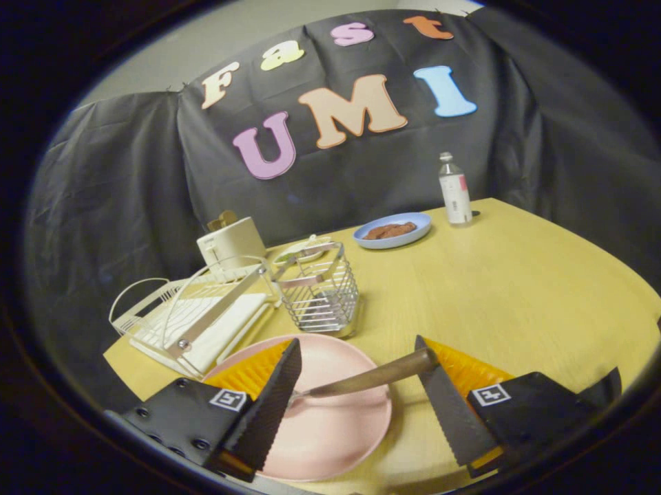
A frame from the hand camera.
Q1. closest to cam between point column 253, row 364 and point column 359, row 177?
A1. Point column 253, row 364 is nearer.

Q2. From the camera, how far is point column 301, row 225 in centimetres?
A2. About 95.6cm.

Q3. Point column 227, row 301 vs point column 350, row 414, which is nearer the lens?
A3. It's point column 350, row 414.

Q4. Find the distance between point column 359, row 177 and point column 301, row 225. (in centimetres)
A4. Roughly 33.3cm in a straight line.

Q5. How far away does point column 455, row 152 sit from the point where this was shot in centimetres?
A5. It's 62.8cm away.

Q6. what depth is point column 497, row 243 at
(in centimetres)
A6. Maybe 31.9cm.

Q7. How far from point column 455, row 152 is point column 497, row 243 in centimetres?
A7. About 50.3cm, straight-line.

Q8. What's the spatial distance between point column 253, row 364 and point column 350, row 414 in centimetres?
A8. Somewhere around 10.5cm.

